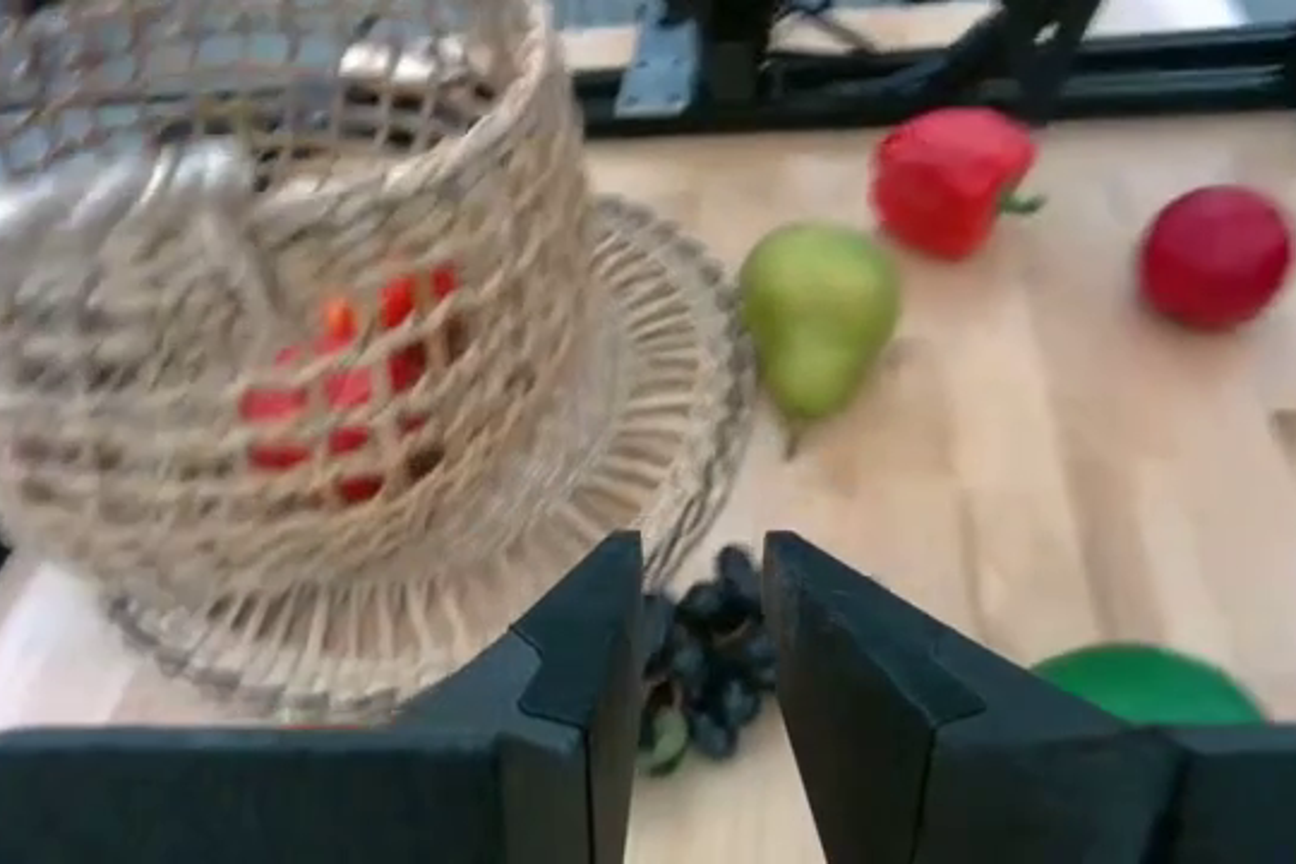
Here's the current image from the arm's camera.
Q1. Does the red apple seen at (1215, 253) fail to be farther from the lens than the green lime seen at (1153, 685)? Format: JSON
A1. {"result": "no"}

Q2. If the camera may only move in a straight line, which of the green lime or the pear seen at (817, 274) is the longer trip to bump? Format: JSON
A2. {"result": "the pear"}

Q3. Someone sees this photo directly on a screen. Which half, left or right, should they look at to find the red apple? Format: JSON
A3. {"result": "right"}

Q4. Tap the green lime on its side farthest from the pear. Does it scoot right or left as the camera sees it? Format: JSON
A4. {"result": "left"}

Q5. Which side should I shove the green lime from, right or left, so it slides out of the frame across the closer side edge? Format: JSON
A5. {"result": "left"}

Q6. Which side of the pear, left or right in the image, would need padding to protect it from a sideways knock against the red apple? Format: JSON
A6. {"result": "right"}

